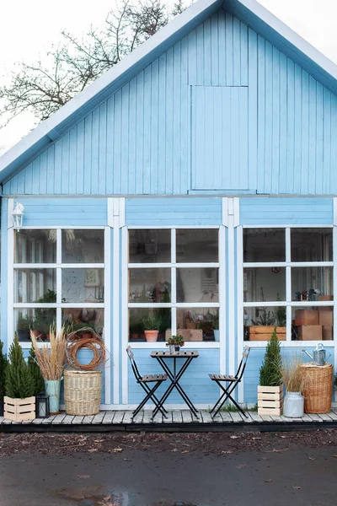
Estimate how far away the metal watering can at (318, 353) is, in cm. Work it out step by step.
Edges: (304, 348), (321, 365)
Physical size ≈ 30.9 cm
Size in the image = √((321 - 304)² + (365 - 348)²) = 24 px
Focal length ≈ 770 px
Distance from the camera = focal length · physical size / size in the image = 770 · 30.9 / 24 = 991.4 cm
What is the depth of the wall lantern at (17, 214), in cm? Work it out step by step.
Edges: (19, 202), (16, 230)
Physical size ≈ 35.8 cm
Size in the image = √((19 - 16)² + (230 - 202)²) = 28 px
Distance from the camera = focal length · physical size / size in the image = 770 · 35.8 / 28 = 984.5 cm
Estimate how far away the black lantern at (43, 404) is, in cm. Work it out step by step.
Edges: (42, 393), (42, 418)
Physical size ≈ 30.8 cm
Size in the image = 418 - 393 = 25 px
Distance from the camera = focal length · physical size / size in the image = 770 · 30.8 / 25 = 948.6 cm
